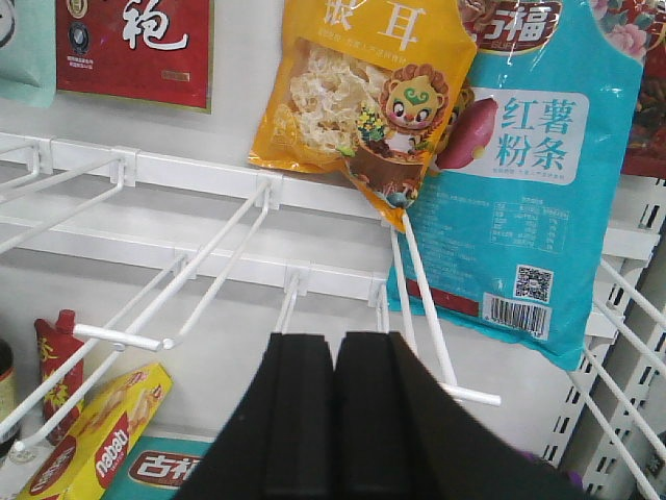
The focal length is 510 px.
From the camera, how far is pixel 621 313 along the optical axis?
23.80 inches

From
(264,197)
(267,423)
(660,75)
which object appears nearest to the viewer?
(267,423)

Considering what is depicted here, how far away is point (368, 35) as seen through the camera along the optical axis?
16.46 inches

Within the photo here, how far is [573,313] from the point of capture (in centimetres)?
43.4

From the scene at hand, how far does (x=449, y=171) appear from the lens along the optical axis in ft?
1.475

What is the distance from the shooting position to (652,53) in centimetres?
42.6

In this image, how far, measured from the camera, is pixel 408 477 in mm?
75

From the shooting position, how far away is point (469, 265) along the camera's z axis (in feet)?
1.517

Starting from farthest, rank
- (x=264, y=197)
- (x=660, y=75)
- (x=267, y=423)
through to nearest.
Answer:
(x=264, y=197), (x=660, y=75), (x=267, y=423)

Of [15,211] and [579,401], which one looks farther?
[579,401]

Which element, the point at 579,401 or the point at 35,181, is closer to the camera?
the point at 35,181

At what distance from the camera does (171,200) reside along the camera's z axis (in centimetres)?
56.0

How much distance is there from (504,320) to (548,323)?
0.037 meters

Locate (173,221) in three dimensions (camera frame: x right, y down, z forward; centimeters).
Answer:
(-17.6, -1.9, 56.9)

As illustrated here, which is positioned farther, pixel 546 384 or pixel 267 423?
pixel 546 384

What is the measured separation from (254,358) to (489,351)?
286 mm

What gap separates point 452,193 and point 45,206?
435 millimetres

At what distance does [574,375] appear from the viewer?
0.631 m

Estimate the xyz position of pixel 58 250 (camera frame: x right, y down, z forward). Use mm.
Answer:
(-297, 13, 563)

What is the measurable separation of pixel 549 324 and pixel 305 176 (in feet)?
0.869

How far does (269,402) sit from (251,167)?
18.36 inches

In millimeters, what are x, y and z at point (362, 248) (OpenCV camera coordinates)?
(34, 11, 573)

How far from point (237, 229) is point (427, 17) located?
292 mm
